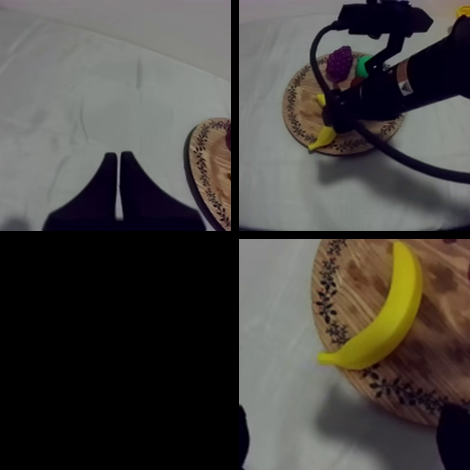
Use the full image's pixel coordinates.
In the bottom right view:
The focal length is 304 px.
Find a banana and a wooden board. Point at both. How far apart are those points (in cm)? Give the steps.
Banana: pixel (387, 310), depth ≈ 27.2 cm
Wooden board: pixel (459, 368), depth ≈ 27.5 cm
Gap across the image ≈ 8.8 cm
Depth gap = 27.5 - 27.2 = 0.3 cm
Total distance = √(gap across the image² + depth gap²) = √(8.8² + 0.3²) = 8.8 cm
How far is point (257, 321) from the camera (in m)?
0.362
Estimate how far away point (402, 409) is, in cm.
27.9
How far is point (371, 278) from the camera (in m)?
0.319
